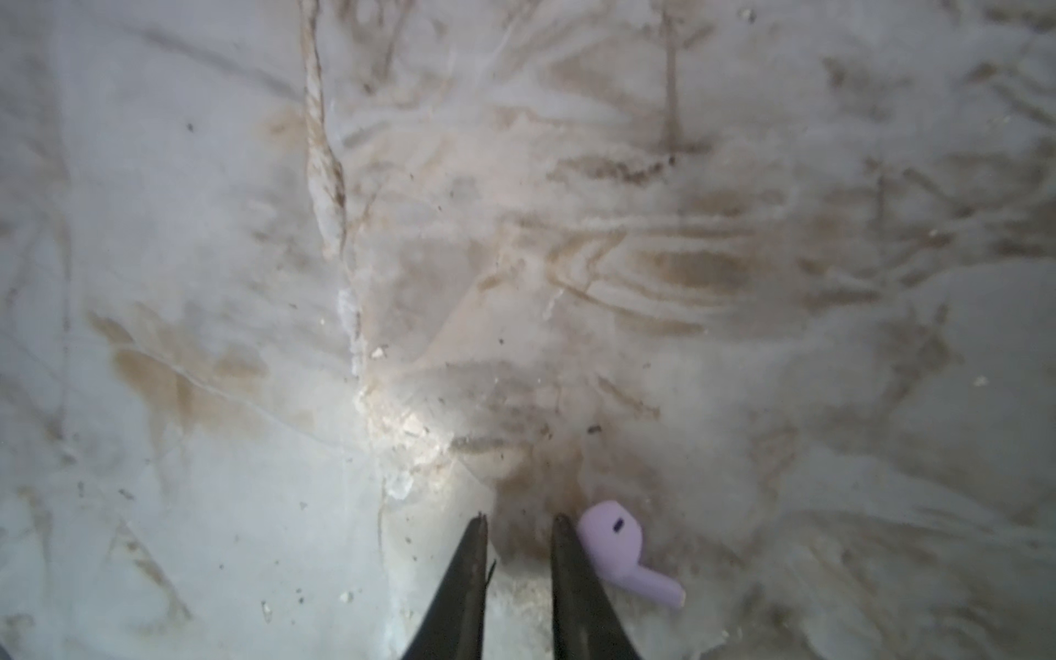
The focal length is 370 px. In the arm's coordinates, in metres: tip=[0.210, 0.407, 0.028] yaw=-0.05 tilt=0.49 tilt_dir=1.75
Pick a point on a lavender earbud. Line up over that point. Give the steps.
Lavender earbud: pixel (610, 530)
Spot straight below the gripper: (519, 521)
Error right in the picture ≈ 0.024 m
Error up in the picture ≈ 0.000 m
Picture right, in the arm's axes = (cos(yaw), sin(yaw)) = (cos(-0.05), sin(-0.05)) = (0.999, -0.050)
Picture up, in the arm's axes = (-sin(yaw), cos(yaw)) = (0.050, 0.999)
Move = error right · picture right + error up · picture up = 0.024 · (0.999, -0.050) + 0.000 · (0.050, 0.999) = (0.024, -0.001) m
New position = tip + move = (0.210, 0.407) + (0.024, -0.001) = (0.234, 0.406) m
Length of the move = √(0.024² + (-0.001)²) = 0.024 m
Lined up before moving (within 0.02 m)? 0.024 ≥ 0.02, so no
